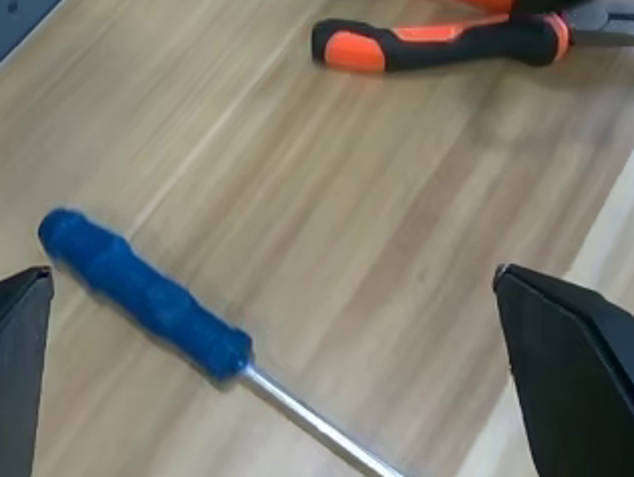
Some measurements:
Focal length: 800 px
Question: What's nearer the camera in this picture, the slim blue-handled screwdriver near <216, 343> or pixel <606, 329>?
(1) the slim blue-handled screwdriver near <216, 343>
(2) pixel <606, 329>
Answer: (2)

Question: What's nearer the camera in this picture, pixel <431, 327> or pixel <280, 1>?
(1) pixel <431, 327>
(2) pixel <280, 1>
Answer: (1)

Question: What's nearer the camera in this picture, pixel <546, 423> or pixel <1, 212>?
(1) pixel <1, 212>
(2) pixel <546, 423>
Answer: (2)

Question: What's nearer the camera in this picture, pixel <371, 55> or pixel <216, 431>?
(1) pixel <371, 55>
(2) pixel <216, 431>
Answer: (2)

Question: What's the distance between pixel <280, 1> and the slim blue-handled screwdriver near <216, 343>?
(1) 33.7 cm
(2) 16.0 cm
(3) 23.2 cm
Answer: (2)

